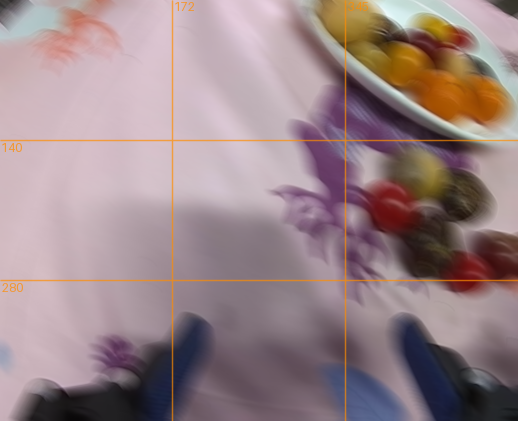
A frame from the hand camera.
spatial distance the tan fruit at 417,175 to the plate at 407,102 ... 50 mm
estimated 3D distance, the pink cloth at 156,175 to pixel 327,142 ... 112 mm
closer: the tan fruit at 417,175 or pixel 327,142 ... the tan fruit at 417,175
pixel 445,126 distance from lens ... 168 mm
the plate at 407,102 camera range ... 169 mm
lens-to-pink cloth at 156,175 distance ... 170 mm
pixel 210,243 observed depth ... 161 mm
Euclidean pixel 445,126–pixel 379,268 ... 109 mm
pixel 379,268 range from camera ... 165 mm
